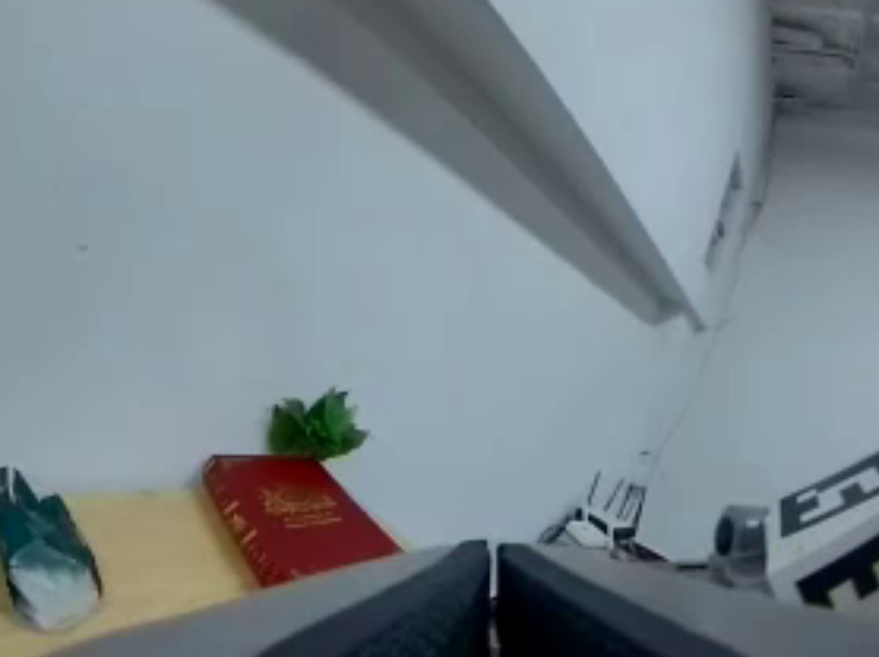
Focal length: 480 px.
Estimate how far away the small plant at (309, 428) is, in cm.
77.0
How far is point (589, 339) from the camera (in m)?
1.648
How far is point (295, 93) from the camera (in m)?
0.557
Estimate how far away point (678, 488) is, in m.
2.591
